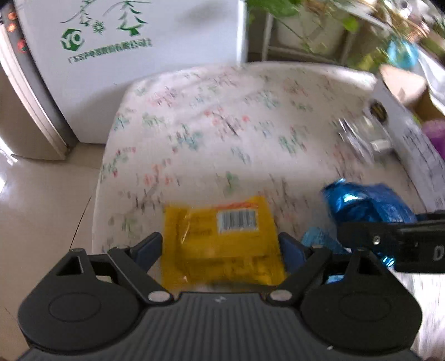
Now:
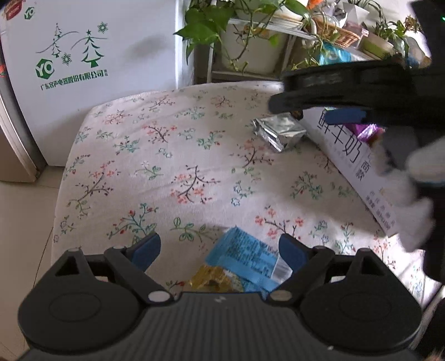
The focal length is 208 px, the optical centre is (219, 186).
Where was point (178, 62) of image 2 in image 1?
[240, 33]
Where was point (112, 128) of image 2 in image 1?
[162, 111]
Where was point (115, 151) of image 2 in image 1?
[170, 144]
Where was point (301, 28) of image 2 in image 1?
[372, 14]
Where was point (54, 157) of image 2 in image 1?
[87, 133]
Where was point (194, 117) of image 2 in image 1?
[268, 105]
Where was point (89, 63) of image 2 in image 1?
[127, 31]
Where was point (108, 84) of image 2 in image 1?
[152, 56]
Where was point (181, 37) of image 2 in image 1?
[245, 4]
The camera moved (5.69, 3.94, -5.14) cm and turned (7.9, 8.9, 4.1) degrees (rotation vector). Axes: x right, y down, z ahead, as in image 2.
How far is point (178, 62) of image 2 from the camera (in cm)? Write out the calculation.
In image 1: (240, 33)
Lens distortion: too large to triangulate
Estimated depth ≈ 36.4 cm
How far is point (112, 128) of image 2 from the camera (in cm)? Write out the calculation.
In image 1: (162, 111)
Lens distortion: too large to triangulate
Estimated depth ≈ 29.7 cm
